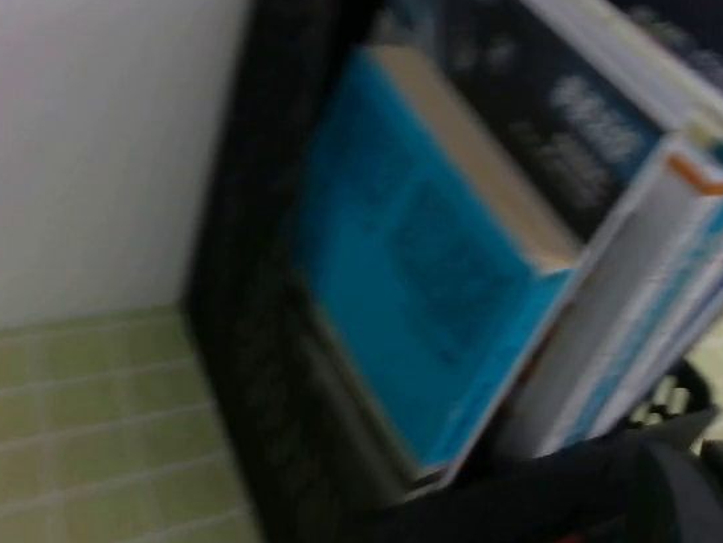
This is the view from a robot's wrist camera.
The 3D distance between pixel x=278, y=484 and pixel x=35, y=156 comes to 236 millimeters.
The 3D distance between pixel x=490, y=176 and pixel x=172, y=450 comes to 276 millimeters.
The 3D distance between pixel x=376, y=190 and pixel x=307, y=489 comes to 158 millimeters.
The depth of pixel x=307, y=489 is 414 millimeters.
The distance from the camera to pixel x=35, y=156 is 480 millimeters.
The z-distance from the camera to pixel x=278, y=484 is 448 millimeters.
